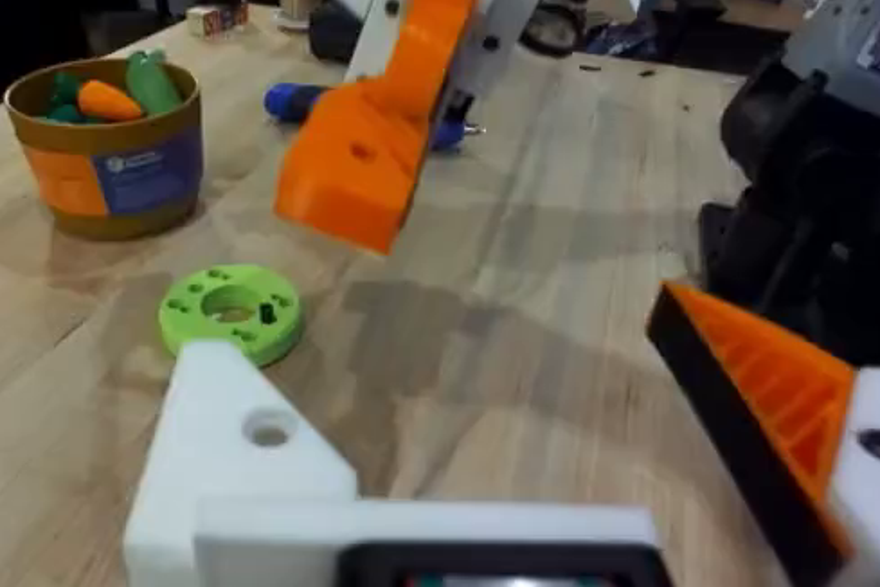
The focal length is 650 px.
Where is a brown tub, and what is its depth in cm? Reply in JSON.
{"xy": [110, 146], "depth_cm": 44.6}
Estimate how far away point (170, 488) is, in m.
0.111
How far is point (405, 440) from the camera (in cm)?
35.8
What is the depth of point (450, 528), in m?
0.103
